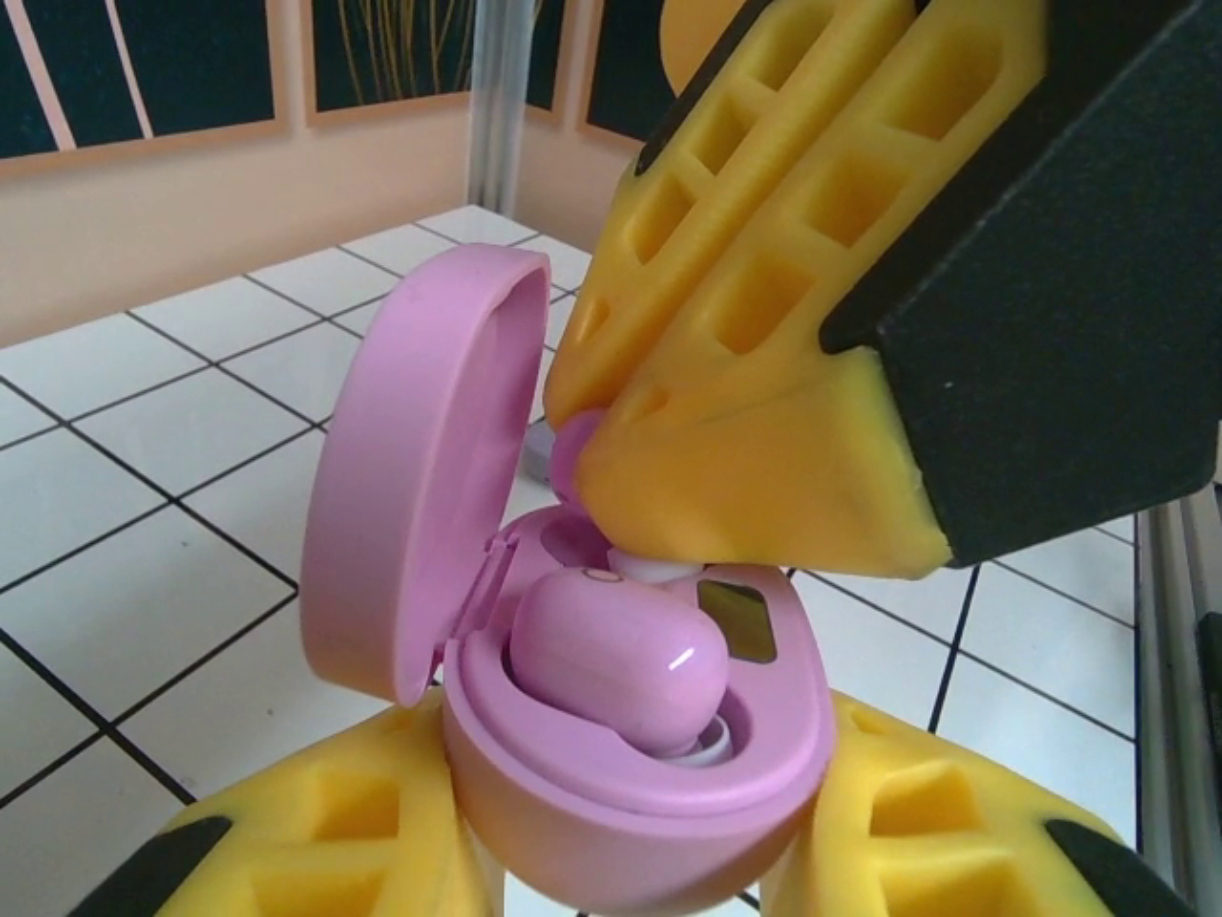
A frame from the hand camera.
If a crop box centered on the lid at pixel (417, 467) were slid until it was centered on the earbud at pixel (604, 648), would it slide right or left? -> Right.
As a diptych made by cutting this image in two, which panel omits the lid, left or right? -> Right.
